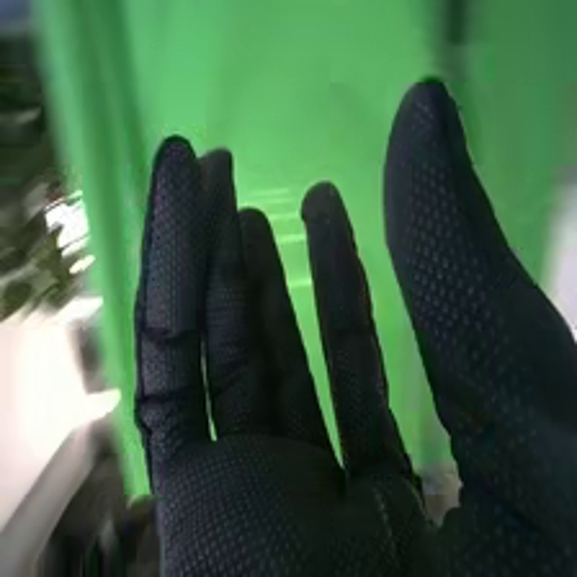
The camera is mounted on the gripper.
Q: how far away is the surface at (379, 70) from the camera in this shot
Measure in cm. Roughly is fine. Say it as you would aloud.
A: One hundred sixteen centimetres.
Q: distance camera the surface at (60, 276)
Measure in cm. Roughly is fine. Say it as you would aloud.
A: Two hundred forty centimetres.
Q: Next, the distance between the surface at (60, 276) and the surface at (65, 184). Measure in cm. Roughly is fine. Say it as you would aloud.
A: Forty-four centimetres.
Q: Find the depth of the surface at (65, 184). Measure in cm. Roughly is fine. Say it as you would aloud.
A: Two hundred thirty-three centimetres.
Q: Along the viewing direction, how far away is the surface at (29, 189), in cm? Roughly is fine. Say it as you would aloud.
A: Two hundred eighteen centimetres.
